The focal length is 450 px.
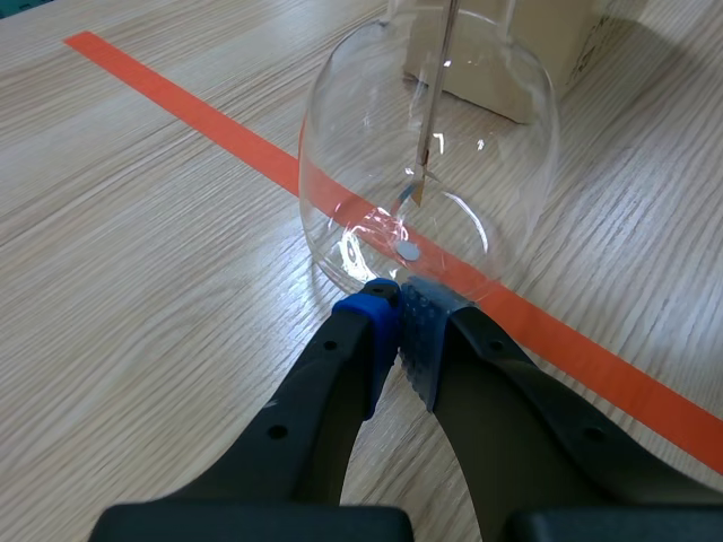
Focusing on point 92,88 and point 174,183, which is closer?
point 174,183

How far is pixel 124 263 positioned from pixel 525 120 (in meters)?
0.227

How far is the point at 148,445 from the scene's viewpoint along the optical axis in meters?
0.154

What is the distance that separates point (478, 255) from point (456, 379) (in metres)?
0.093

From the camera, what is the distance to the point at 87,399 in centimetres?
16.2

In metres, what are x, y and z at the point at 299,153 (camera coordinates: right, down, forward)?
(-0.035, -0.068, 0.238)

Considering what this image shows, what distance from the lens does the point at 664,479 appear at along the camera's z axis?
68 mm

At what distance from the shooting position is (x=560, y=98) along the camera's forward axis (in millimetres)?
266

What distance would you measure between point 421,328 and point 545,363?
0.070 m

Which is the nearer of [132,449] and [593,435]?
[593,435]

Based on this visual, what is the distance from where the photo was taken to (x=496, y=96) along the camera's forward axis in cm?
26.0

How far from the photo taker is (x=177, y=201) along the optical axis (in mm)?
219

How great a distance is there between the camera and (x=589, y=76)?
29.0cm

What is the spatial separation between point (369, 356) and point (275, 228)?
0.353ft

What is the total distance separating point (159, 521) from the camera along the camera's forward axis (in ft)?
0.158

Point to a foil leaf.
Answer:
(417, 190)

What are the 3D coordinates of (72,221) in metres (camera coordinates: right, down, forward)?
(-0.140, -0.028, 0.211)
